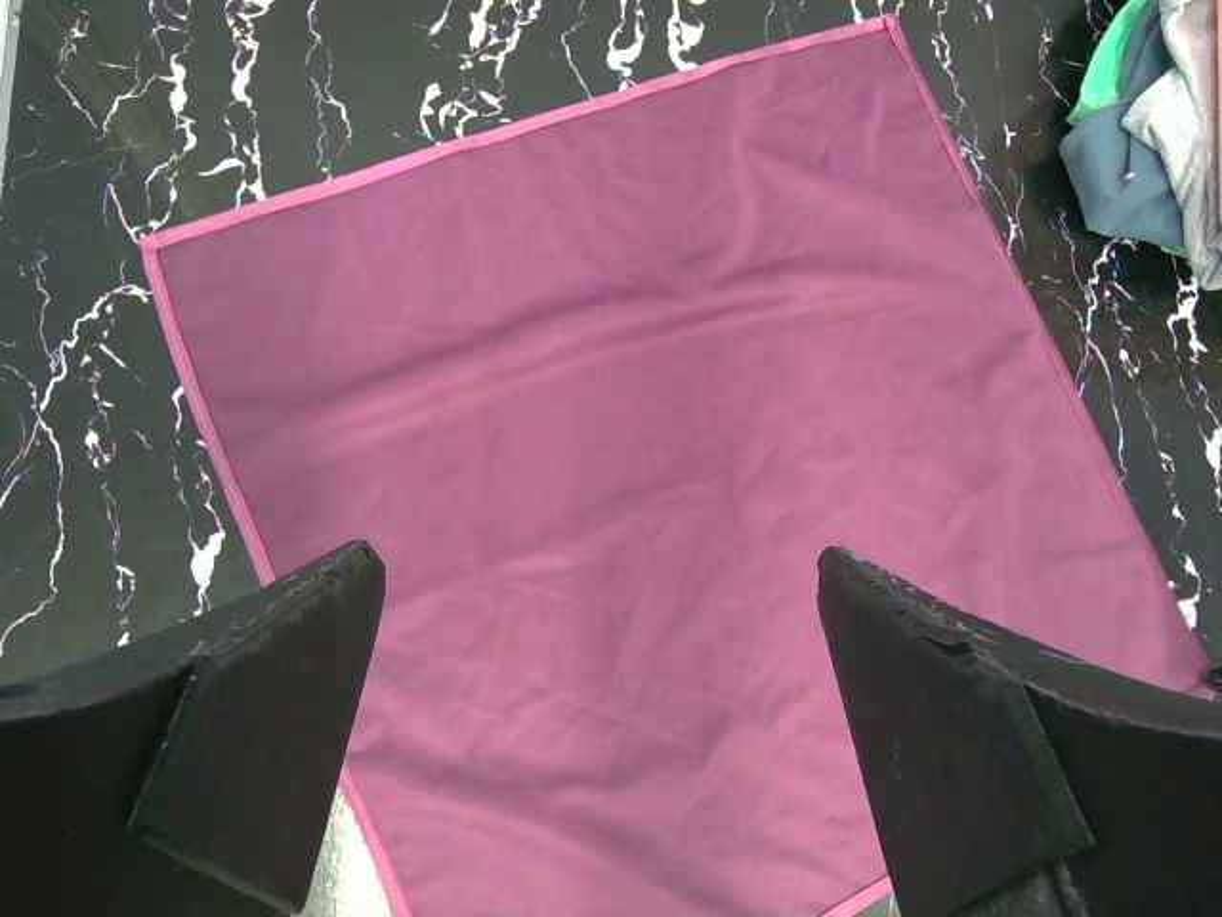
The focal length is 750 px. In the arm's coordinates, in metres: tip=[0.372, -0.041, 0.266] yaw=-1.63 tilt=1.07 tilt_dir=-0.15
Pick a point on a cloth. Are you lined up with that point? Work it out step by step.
Cloth: pixel (613, 354)
Spot straight below the gripper: (532, 593)
Gap right in the image ~ 0.042 m
Gap up in the image ~ 0.134 m
Image right, in the arm's axes = (cos(yaw), sin(yaw)) = (cos(-1.63), sin(-1.63)) = (-0.059, -0.998)
Image up, in the arm's axes = (-sin(yaw), cos(yaw)) = (0.998, -0.059)
Move = gap right * image right + gap up * image up = 0.042 * (-0.059, -0.998) + 0.134 * (0.998, -0.059) = (0.131, -0.050) m
New position = tip + move = (0.372, -0.041) + (0.131, -0.050) = (0.503, -0.091) m
Length of the move = sqrt(0.131**2 + (-0.050)**2) = 0.140 m
Lined up (within 0.02 m)? 0.140 >= 0.02, so no
